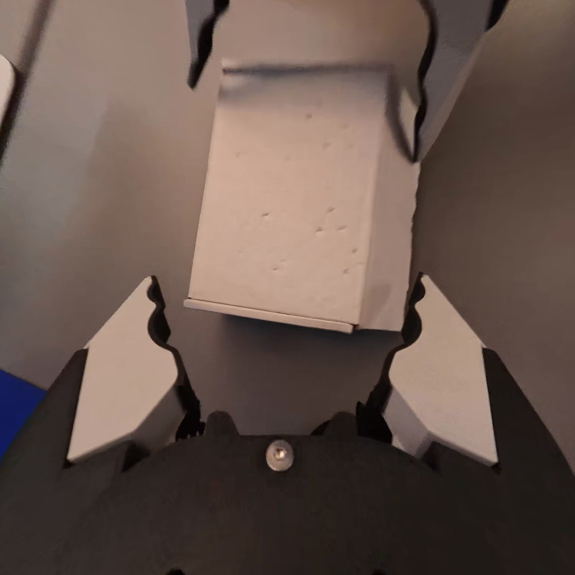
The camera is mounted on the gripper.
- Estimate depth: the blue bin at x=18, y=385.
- Its depth is about 21.9 centimeters.
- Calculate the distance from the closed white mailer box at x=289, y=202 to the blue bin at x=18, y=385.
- ~29.2 centimeters
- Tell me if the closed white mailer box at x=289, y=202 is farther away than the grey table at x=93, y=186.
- No.
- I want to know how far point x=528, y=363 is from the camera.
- 16.8 centimeters or so.
